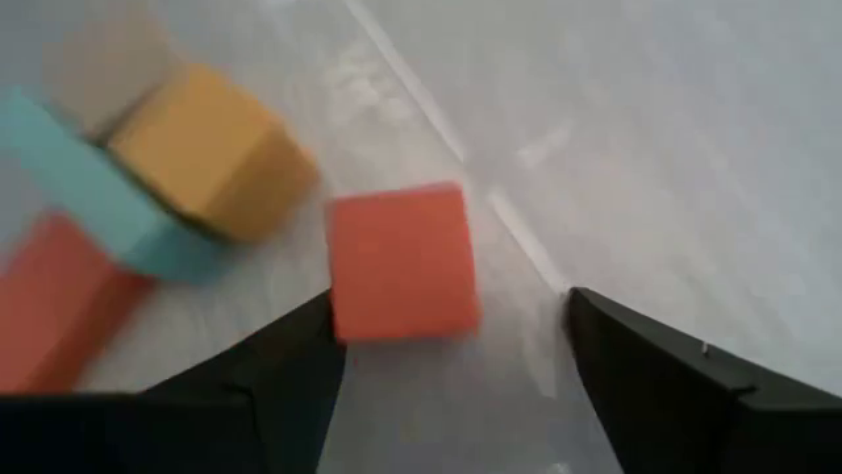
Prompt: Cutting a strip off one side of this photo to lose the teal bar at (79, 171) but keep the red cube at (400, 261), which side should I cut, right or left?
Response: left

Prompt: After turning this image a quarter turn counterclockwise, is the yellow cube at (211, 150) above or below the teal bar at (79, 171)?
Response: above

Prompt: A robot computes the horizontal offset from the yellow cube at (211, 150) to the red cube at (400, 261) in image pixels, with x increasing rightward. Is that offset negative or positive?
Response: positive

